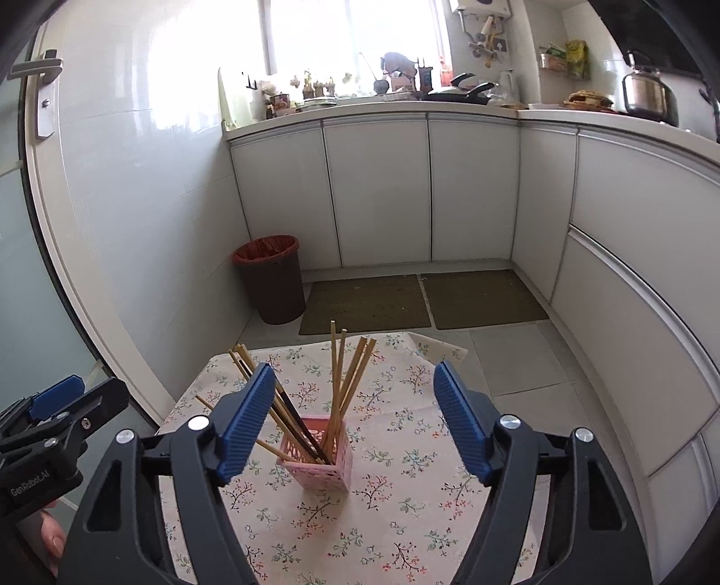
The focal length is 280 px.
The range from the camera to pixel (170, 154) is 60.9 centimetres.
Between pixel (524, 156) and pixel (513, 451), the more distant from the lens is pixel (524, 156).
The camera is separated from pixel (229, 294) by 99.2 centimetres.
Pixel (468, 114) sits 83.5 centimetres from the camera.
The picture puts pixel (549, 101) at a depth of 86.8 centimetres.
Pixel (524, 156) and pixel (549, 101) sit about 51.3 centimetres from each other.
In this image, the depth of pixel (388, 413) is roughly 43.0 centimetres.
The real-world distance between pixel (388, 413) and pixel (513, 451) is approximately 39.6 centimetres.
